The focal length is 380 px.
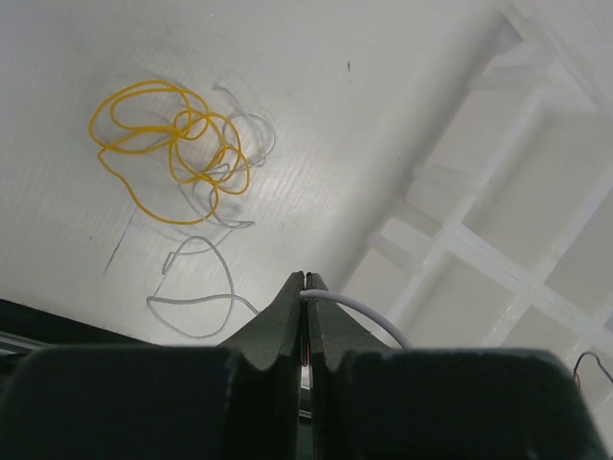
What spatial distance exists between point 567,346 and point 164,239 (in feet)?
1.318

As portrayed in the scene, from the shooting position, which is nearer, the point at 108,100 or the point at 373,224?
the point at 108,100

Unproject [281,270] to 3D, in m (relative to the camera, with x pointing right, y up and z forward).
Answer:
(-0.024, -0.030, 0.326)

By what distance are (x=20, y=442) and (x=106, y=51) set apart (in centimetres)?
26.4

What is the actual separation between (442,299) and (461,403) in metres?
0.375

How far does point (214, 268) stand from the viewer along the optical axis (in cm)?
30.4

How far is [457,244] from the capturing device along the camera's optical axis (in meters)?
0.278

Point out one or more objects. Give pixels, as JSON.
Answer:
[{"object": "yellow cable", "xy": [168, 144]}, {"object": "white cable", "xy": [201, 301]}, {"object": "tray", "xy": [498, 240]}]

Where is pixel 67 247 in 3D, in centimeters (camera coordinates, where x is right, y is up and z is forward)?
(-17.1, -0.8, 26.3)

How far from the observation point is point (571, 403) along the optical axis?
3.0 centimetres

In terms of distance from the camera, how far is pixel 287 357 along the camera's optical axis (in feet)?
0.224

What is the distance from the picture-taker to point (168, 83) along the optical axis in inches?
9.81

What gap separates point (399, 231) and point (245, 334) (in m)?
0.254

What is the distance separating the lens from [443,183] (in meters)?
0.294

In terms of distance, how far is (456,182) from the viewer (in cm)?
28.2

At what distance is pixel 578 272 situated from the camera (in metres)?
0.403

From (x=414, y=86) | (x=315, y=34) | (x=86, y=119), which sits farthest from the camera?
(x=414, y=86)

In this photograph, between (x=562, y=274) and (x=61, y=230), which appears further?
(x=562, y=274)
